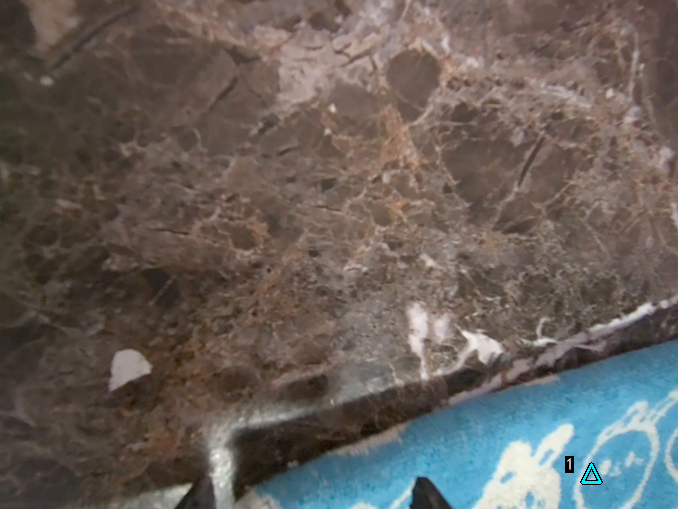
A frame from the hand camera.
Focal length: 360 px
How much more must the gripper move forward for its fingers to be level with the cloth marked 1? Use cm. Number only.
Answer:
4.1
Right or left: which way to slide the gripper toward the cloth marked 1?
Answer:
right
